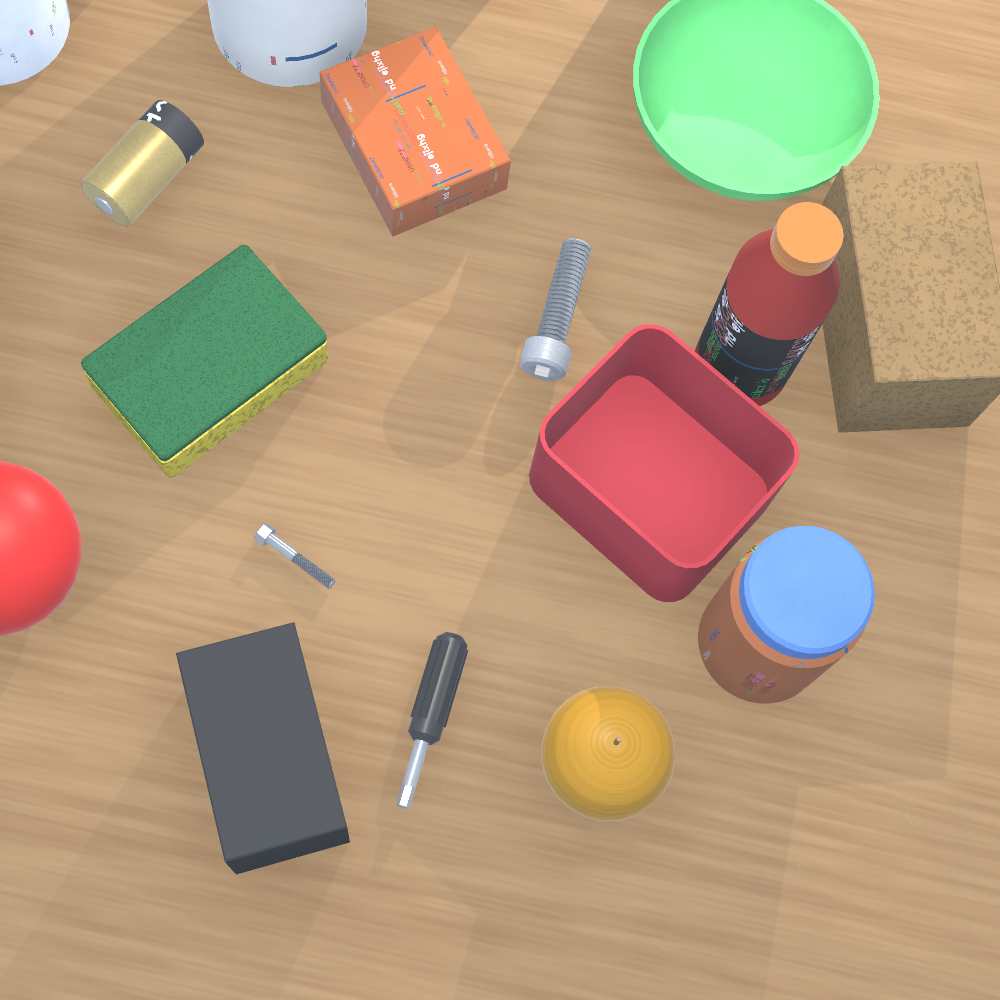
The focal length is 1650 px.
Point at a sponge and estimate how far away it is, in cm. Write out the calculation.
Position in the image: (206, 360)
Edges: (122, 422), (291, 295)
Apparent span = sqrt((291 - 122)^2 + (422 - 295)^2) = 211 px
Actual span ≈ 10.6 cm
Depth = focal length * actual span / apparent span = 1650 * 10.6 / 211 = 82.9 cm
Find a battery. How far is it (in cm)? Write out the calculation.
Position in the image: (142, 163)
Edges: (100, 209), (185, 115)
Apparent span = sqrt((185 - 100)^2 + (209 - 115)^2) = 127 px
Actual span ≈ 6.6 cm
Depth = focal length * actual span / apparent span = 1650 * 6.6 / 127 = 85.7 cm
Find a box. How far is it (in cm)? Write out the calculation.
Position in the image: (912, 298)
Edges: (906, 164), (915, 428)
Apparent span = sqrt((915 - 906)^2 + (428 - 164)^2) = 264 px
Actual span ≈ 13.5 cm
Depth = focal length * actual span / apparent span = 1650 * 13.5 / 264 = 84.4 cm
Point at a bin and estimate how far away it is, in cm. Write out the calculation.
Position in the image: (660, 462)
Edges: (587, 540), (728, 381)
Apparent span = sqrt((728 - 587)^2 + (540 - 381)^2) = 213 px
Actual span ≈ 10.6 cm
Depth = focal length * actual span / apparent span = 1650 * 10.6 / 213 = 82.1 cm
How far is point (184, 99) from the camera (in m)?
0.897
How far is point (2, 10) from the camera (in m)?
0.830
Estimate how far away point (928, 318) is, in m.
0.807
